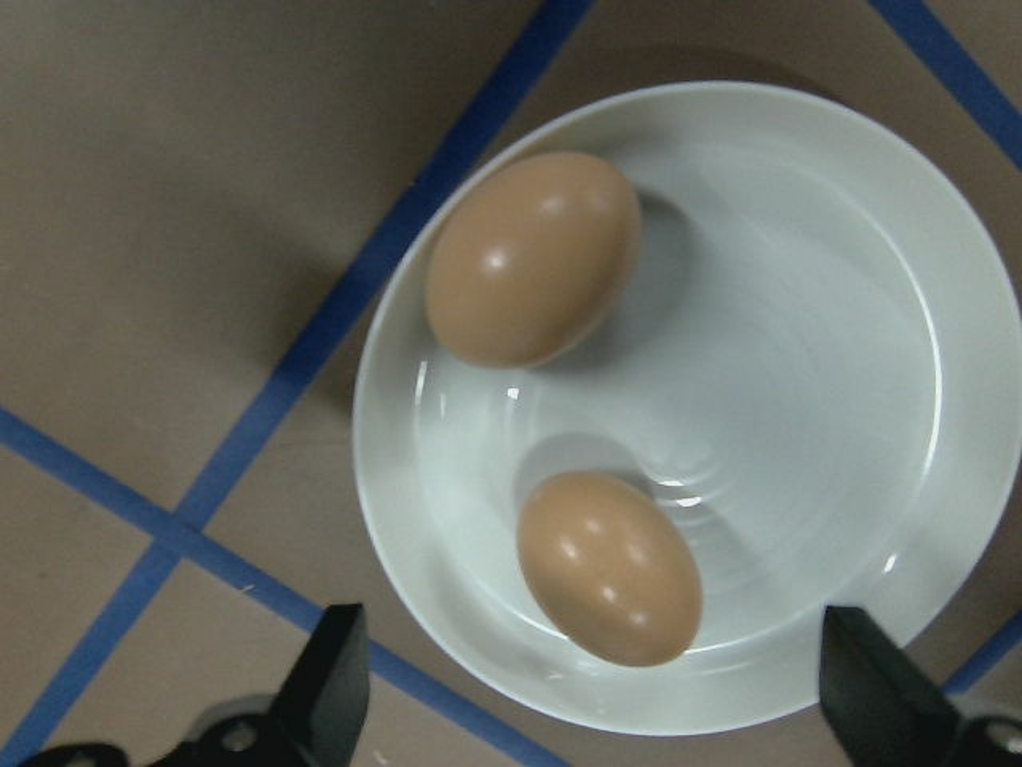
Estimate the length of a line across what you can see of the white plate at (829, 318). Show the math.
Physical span ≈ 19.0 cm
Opposite edges: (686, 83), (686, 734)
Apparent span = 734 - 83 = 651 px
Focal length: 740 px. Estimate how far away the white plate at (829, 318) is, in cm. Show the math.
Distance from the camera = focal length × physical span / apparent span = 740 × 19.0 / 651 = 21.6 cm
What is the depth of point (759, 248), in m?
0.202
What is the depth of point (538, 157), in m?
0.174
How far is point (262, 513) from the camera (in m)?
0.217
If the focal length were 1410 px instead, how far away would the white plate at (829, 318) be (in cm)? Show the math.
Distance from the camera = focal length × physical span / apparent span = 1410 × 19.0 / 651 = 41.2 cm
